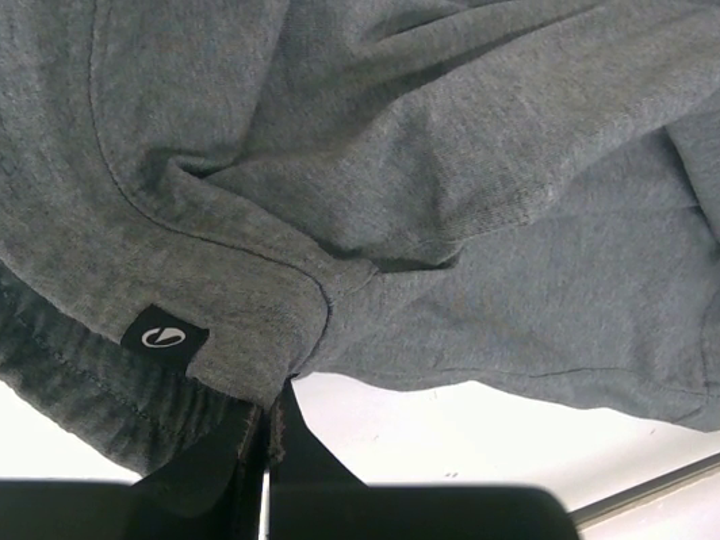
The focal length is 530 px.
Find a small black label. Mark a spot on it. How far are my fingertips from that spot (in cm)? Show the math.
Where the fingertips would meet: at (269, 388), depth ≈ 14.9 cm
Small black label: at (160, 336), depth ≈ 14.8 cm
Forward = object depth - fingertip depth = 14.8 - 14.9 = -0.1 cm
Right of the fingertips ≈ -3.0 cm
Down from the fingertips ≈ -1.4 cm
Total distance = √(forward² + right² + down²) = √((-0.1)² + (-3.0)² + (-1.4)²) = 3.3 cm
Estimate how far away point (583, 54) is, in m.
0.18
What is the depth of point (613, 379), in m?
0.30
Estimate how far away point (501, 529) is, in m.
0.03
